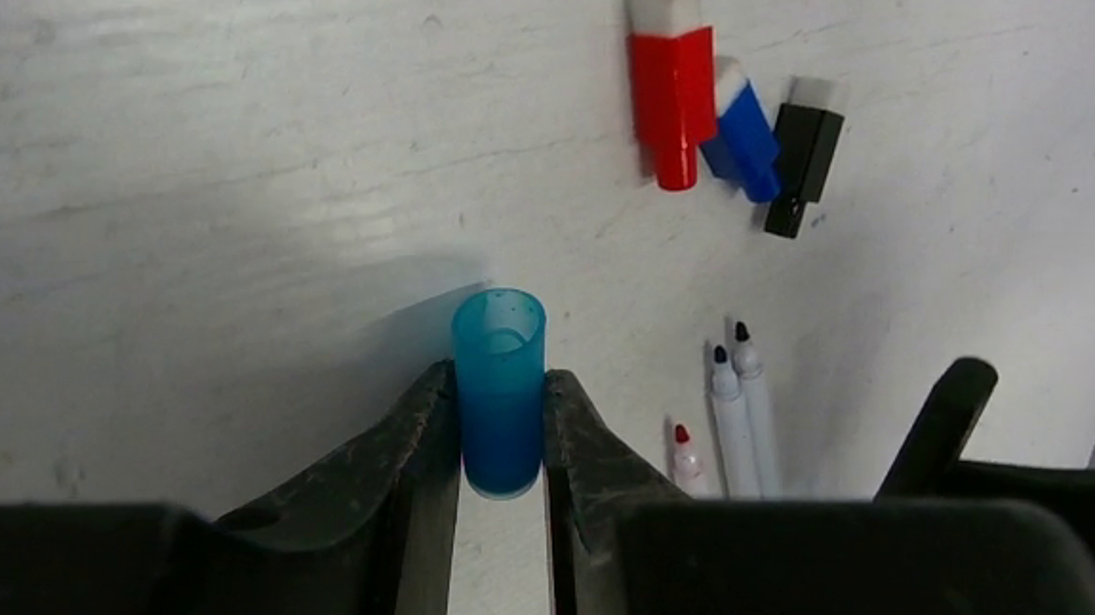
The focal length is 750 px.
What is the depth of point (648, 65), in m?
0.151
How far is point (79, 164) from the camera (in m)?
0.099
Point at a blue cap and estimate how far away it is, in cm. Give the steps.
Pixel: (496, 322)
Opposite edges: (498, 290), (498, 497)
Size in the image = 497 - 290 = 207 px
Real size ≈ 3.8 cm
Distance from the camera = focal length × real size / size in the image = 750 × 3.8 / 207 = 13.8 cm
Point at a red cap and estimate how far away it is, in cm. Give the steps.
Pixel: (669, 69)
Opposite edges: (670, 39), (680, 189)
Size in the image = √((680 - 670)² + (189 - 39)²) = 150 px
Real size ≈ 3.2 cm
Distance from the camera = focal length × real size / size in the image = 750 × 3.2 / 150 = 16.0 cm
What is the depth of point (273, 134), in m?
0.114
